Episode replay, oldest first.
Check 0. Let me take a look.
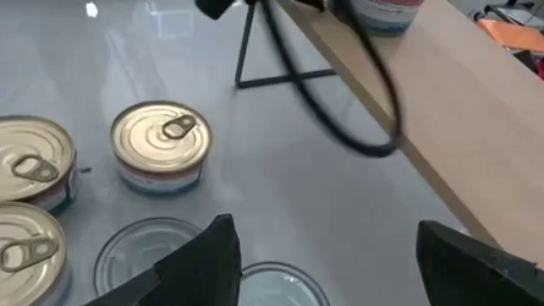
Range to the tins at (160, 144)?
13.9 inches
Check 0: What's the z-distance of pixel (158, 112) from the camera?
14.8 inches
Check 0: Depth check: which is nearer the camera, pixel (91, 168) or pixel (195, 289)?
pixel (195, 289)
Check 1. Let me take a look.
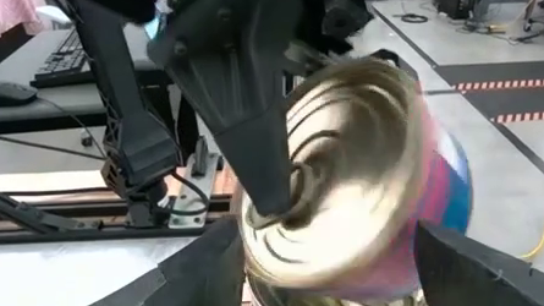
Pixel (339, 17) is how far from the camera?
7.2 inches
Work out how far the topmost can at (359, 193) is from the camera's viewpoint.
4.9 inches
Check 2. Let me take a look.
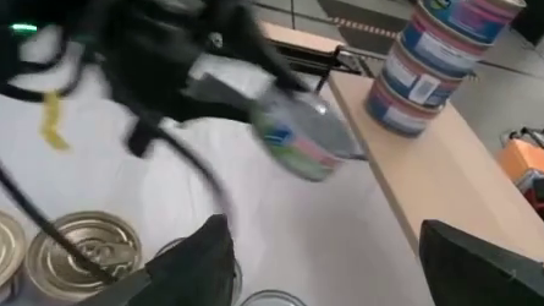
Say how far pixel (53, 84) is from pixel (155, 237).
10.2 inches
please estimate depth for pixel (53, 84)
20.6 inches
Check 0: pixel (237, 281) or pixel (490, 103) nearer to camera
pixel (237, 281)
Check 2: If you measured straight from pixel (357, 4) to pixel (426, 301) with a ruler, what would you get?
153.4 inches
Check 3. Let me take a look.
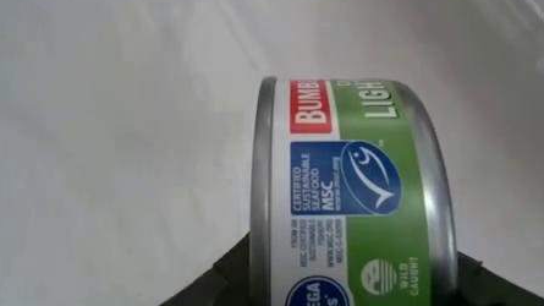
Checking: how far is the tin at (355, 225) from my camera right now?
2.7 inches
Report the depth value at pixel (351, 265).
2.6 inches
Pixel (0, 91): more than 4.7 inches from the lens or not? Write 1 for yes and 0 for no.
1
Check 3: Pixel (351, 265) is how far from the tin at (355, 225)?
0.3 inches
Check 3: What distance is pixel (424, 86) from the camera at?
12.8 inches
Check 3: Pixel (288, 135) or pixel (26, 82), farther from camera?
pixel (26, 82)
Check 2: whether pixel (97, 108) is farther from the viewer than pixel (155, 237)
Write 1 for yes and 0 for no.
1
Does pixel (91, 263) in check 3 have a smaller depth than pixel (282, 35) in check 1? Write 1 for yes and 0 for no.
0
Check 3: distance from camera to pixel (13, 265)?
10.1 inches
